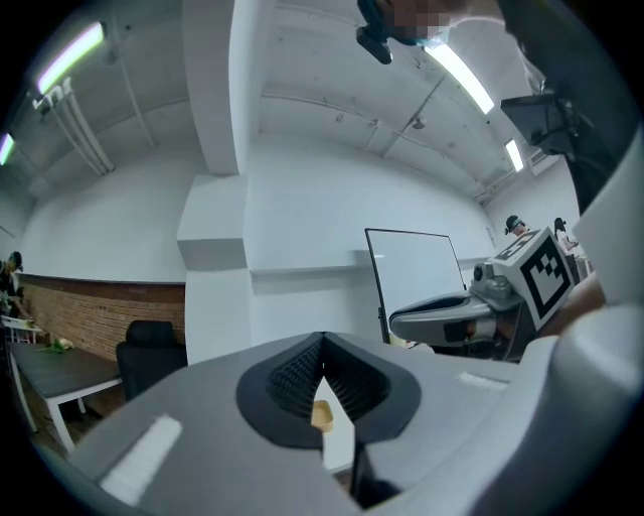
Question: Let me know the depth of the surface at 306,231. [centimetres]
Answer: Roughly 110.6 centimetres

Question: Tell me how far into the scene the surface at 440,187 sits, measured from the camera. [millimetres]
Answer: Roughly 2062 millimetres

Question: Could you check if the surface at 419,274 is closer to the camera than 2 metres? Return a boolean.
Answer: True

